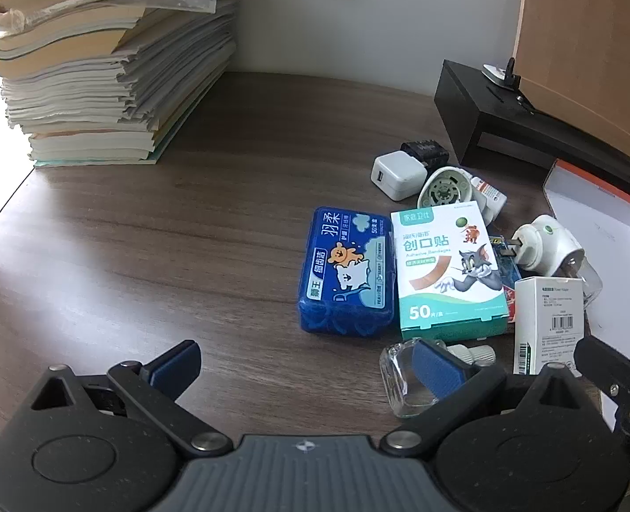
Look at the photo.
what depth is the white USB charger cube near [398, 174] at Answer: That's 0.285 m.
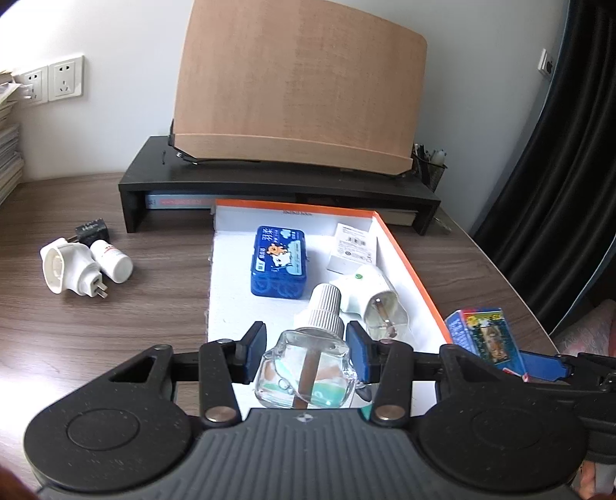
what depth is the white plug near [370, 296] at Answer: That's 0.275 m.
